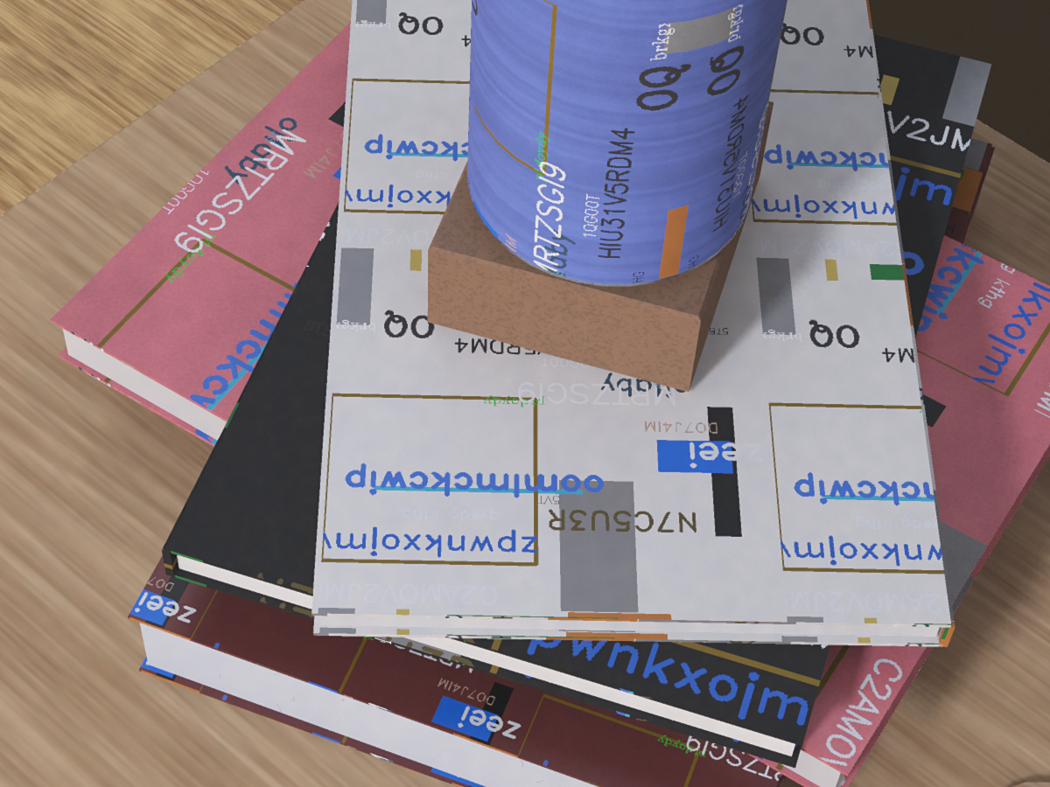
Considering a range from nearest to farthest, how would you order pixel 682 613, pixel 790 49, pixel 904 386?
1. pixel 682 613
2. pixel 904 386
3. pixel 790 49

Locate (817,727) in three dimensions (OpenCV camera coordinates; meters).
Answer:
(0.065, 0.074, 0.478)

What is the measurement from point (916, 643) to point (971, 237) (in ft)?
0.591

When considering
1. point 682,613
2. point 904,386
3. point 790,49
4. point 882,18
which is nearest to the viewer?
point 682,613

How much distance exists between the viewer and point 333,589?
47.0 cm

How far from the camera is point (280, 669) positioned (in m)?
0.499

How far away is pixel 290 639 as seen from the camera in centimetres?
50.4

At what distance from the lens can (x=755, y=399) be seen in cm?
50.5

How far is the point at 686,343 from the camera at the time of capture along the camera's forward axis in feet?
1.610

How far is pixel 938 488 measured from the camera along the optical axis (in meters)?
0.518

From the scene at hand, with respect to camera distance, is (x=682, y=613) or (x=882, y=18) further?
(x=882, y=18)

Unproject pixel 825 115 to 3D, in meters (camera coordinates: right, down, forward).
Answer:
(0.078, -0.072, 0.560)

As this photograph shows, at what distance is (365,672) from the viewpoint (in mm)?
500

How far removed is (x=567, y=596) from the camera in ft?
1.546

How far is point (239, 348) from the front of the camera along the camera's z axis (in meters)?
0.534

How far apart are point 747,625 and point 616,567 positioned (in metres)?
0.031

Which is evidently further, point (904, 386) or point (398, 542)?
point (904, 386)

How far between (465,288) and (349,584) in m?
0.076

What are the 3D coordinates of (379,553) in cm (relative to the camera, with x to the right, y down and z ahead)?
(-3.2, 3.5, 47.6)

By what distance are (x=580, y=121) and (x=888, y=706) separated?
0.149m

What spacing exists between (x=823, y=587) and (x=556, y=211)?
101 mm

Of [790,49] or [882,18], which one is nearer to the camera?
[790,49]

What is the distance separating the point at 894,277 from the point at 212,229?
17.4 centimetres
